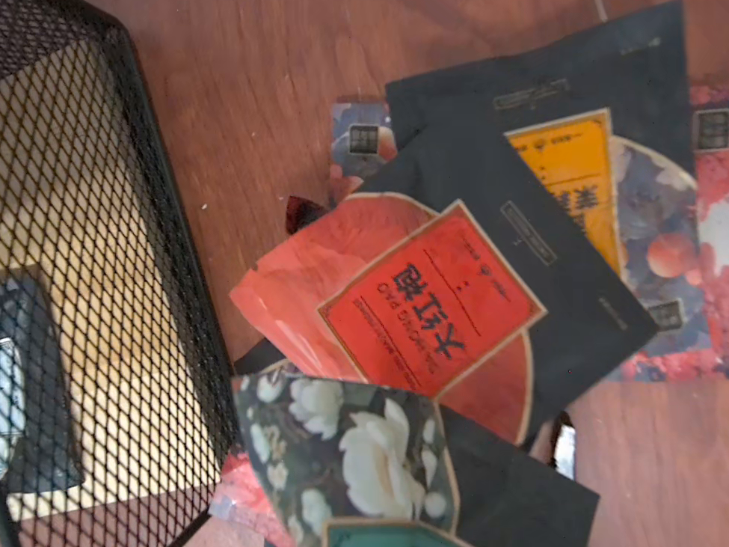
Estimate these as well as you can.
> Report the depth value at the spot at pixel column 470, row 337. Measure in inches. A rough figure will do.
The spot at pixel column 470, row 337 sits about 5 inches away.
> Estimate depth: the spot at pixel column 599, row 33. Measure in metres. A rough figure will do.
Its depth is about 0.13 metres.
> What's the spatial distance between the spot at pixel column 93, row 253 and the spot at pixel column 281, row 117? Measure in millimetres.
roughly 81 millimetres
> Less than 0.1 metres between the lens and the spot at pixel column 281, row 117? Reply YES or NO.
NO.
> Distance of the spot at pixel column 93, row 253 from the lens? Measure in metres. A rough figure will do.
The camera is 0.18 metres from the spot at pixel column 93, row 253.
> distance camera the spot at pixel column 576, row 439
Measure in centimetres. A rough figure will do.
Maybe 16 centimetres.
